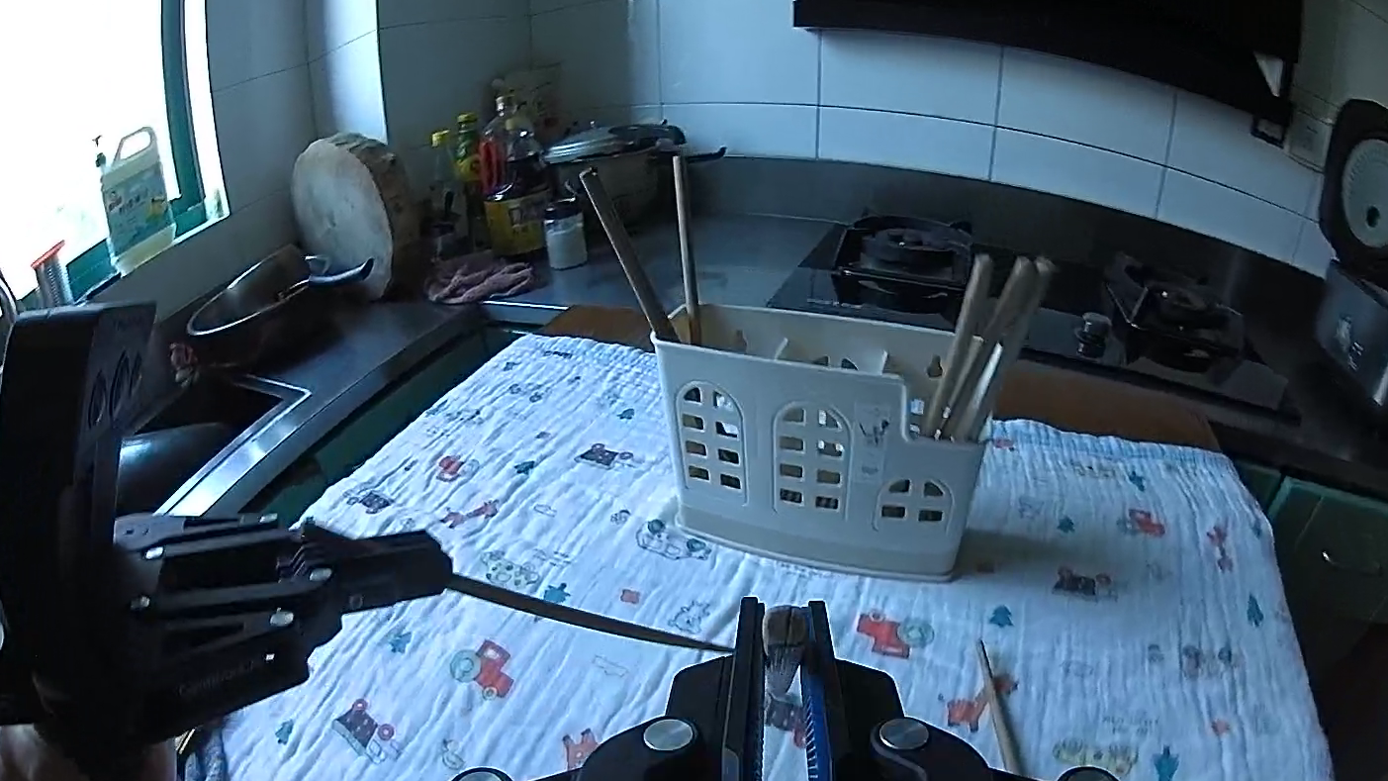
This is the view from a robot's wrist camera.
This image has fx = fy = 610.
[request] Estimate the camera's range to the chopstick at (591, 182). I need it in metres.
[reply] Its depth is about 0.288 metres.
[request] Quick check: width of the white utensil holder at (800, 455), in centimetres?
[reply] 18.3 centimetres, roughly.
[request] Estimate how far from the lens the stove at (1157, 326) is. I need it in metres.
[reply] It's 0.743 metres away.
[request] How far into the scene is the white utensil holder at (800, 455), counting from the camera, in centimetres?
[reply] About 34.6 centimetres.
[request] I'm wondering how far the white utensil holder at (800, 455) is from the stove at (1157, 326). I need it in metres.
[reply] The distance is about 0.701 metres.
